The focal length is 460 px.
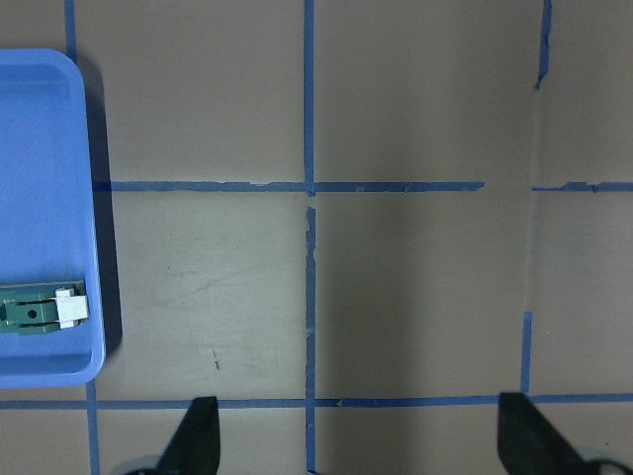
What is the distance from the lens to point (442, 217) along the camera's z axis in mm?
490

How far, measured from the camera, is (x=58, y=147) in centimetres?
47.0

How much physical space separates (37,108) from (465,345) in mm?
516

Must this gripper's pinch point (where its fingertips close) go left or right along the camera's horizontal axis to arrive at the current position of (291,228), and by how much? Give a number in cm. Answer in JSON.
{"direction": "left", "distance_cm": 4.2}

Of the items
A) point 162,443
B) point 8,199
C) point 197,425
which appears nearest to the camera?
point 197,425

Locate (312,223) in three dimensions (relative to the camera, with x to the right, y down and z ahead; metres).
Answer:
(-0.008, -0.017, 0.487)

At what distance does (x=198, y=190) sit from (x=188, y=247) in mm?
62

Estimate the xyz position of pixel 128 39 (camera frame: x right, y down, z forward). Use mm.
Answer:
(-192, -201, 461)

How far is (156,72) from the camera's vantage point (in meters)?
0.465

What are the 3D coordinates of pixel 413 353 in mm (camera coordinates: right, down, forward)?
(105, 126, 507)

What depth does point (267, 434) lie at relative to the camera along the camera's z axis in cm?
51.3

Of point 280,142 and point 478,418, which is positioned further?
point 478,418

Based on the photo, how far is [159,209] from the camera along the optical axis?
18.95 inches

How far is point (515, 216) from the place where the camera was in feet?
1.614

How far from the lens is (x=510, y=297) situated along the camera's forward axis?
0.502 meters

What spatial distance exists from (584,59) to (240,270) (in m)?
0.422

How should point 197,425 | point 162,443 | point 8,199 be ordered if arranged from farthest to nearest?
point 162,443
point 8,199
point 197,425

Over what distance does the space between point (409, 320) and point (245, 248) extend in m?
0.194

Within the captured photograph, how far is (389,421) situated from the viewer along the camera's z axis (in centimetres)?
51.5

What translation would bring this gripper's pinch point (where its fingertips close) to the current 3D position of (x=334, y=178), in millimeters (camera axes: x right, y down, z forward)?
(4, -121, 322)

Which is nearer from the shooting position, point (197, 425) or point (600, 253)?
point (197, 425)

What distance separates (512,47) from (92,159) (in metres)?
0.448

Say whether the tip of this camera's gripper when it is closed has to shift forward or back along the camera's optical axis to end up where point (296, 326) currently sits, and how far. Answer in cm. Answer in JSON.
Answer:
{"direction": "forward", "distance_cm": 33.9}

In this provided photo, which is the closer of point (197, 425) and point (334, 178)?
point (197, 425)

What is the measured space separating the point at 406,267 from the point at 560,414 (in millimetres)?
248

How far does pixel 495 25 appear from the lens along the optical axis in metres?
0.469

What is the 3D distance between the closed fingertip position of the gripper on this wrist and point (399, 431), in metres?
0.399
